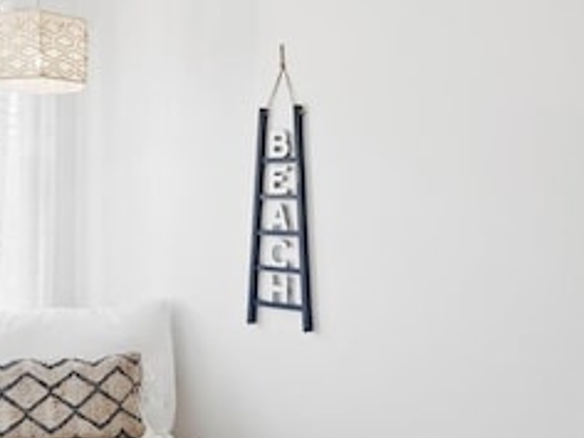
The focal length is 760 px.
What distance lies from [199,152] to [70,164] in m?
0.74

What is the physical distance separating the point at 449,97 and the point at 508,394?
0.90 metres

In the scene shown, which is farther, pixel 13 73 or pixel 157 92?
pixel 157 92

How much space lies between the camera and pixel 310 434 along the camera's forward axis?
2705mm

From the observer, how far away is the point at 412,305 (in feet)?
8.14

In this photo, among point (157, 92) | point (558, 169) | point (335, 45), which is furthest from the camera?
point (157, 92)

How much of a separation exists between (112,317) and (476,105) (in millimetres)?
1431

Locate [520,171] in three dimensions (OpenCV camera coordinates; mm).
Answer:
(635, -133, 2293)

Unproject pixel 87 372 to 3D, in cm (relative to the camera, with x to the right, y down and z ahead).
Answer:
(-69, 52, 247)

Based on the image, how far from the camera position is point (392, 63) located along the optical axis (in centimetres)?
252

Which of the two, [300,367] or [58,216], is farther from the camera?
[58,216]

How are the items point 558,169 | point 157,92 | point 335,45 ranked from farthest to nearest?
point 157,92 > point 335,45 > point 558,169

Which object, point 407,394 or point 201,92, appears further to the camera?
point 201,92

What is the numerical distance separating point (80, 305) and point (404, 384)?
1576mm

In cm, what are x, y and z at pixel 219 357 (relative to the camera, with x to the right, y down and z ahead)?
(-29, 54, 292)

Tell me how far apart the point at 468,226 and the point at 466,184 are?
126mm

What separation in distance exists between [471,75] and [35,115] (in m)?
1.79

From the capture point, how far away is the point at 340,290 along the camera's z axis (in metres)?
2.63

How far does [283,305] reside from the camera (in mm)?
2746

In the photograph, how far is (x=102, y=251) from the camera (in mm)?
3272

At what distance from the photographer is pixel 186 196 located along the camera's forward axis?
3.00 meters

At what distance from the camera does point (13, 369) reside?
239 centimetres

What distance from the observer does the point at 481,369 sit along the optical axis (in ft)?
7.71
